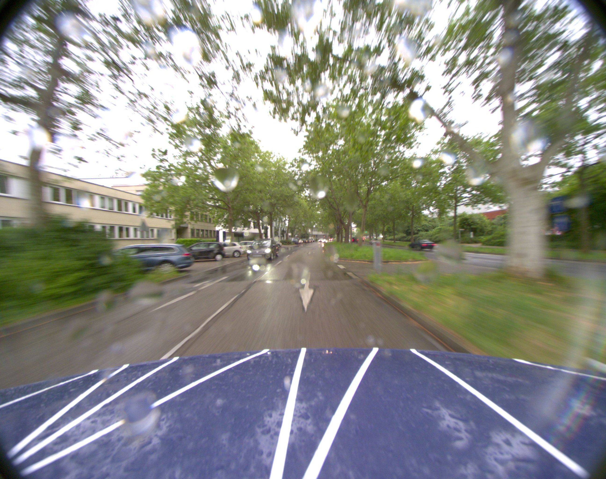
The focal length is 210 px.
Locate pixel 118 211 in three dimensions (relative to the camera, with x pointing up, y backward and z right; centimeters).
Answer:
(340, -2356, -2060)

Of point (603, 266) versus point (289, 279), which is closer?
point (289, 279)

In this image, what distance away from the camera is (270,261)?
15318mm

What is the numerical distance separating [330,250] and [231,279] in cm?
1083

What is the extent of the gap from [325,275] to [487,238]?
32711 mm

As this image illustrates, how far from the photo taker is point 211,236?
43328 millimetres

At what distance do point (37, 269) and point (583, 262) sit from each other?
25054mm

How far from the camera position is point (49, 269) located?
4.89 m

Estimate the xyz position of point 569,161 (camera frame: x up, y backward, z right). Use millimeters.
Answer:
(5421, -14400, 17932)

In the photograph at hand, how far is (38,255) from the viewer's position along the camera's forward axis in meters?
5.29

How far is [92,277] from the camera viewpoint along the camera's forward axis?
588 cm

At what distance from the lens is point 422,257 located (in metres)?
15.7

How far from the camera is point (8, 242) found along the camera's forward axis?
5502 mm

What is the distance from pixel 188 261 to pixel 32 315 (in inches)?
232

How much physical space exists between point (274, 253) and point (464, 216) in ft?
125

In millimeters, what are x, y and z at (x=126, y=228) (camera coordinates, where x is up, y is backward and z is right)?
(1679, -27099, -22588)

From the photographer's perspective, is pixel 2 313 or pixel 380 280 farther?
pixel 380 280

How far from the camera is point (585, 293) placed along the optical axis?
543 cm

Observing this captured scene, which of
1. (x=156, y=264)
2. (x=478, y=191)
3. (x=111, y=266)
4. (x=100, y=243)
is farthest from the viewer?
(x=478, y=191)

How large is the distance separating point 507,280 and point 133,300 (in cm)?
1082

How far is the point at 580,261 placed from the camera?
13307 millimetres

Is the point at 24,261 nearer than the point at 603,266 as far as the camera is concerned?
Yes

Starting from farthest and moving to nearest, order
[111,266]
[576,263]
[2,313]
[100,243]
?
[576,263]
[100,243]
[111,266]
[2,313]
